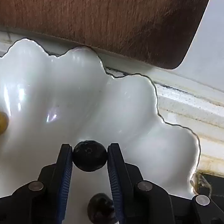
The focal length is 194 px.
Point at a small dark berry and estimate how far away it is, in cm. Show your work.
Position in the image: (90, 155)
Edges: (87, 140), (91, 172)
Apparent span = √((91 - 87)² + (172 - 140)²) = 32 px
True span ≈ 2.1 cm
Distance from the camera = focal length × true span / apparent span = 194 × 2.1 / 32 = 12.7 cm
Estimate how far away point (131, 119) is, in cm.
16.8
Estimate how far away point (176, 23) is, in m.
0.10
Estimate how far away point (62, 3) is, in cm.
12.5
